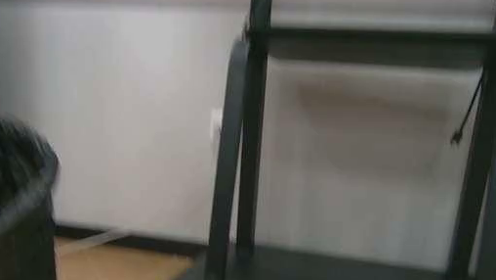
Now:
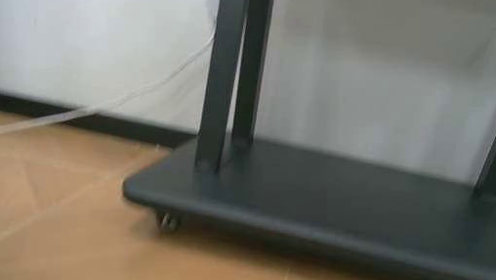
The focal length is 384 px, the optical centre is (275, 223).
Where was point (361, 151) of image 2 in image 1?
[348, 248]
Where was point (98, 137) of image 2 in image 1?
[127, 252]
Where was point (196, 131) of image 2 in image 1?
[207, 243]
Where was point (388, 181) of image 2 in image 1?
[367, 276]
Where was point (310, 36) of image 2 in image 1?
[295, 162]
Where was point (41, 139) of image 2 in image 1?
[82, 258]
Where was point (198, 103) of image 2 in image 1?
[209, 219]
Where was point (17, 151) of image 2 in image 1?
[63, 271]
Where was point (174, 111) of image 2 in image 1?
[189, 227]
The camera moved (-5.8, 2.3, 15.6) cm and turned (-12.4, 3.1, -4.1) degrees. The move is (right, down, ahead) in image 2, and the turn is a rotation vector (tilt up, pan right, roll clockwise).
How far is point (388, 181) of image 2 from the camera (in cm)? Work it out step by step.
In image 1: (367, 276)
Lens distortion: small
With the camera's turn undone = (367, 276) rotated by (12.4, -3.1, 4.1) degrees = (344, 198)
Parallax in x = 344 - 388 = -44 px
Pixels from centre = 344 - 275 = 69 px
Depth = (focal length * move right - pixels from centre * move ahead) / parallax = (384 * (-5.8) - 69 * 15.6) / (-44) = (-2227.2 - 1076.4) / (-44) = -3303.6 / (-44) = 75.1 cm
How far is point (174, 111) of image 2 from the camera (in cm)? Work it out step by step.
In image 1: (189, 227)
Lens distortion: small
With the camera's turn undone = (189, 227) rotated by (12.4, -3.1, 4.1) degrees = (168, 135)
Parallax in y = 135 - 111 = 24 px
Pixels from centre = 135 - 223 = -88 px
Depth = (focal length * move down - pixels from centre * move ahead) / parallax = (384 * 2.3 - (-88) * 15.6) / 24 = (883.2 - (-1372.8)) / 24 = 2256 / 24 = 94.0 cm
